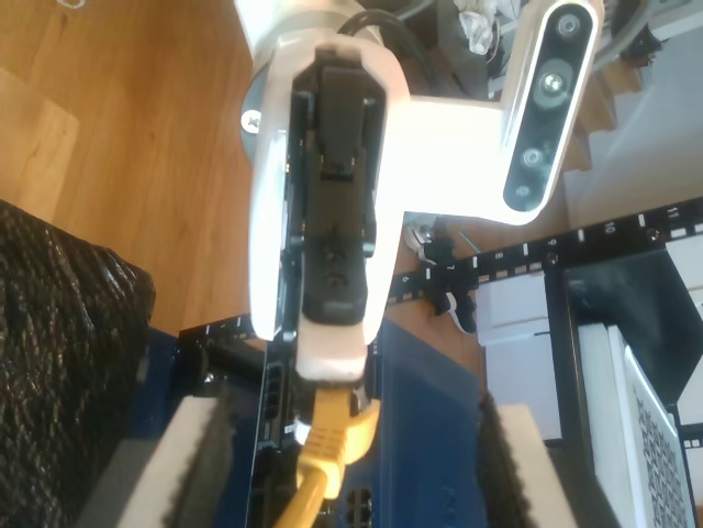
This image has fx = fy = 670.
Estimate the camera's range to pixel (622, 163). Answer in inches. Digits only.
147.3
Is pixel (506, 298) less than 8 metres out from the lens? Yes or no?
yes
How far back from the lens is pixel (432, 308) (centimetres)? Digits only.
339.6
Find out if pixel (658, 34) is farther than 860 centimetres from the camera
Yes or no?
no
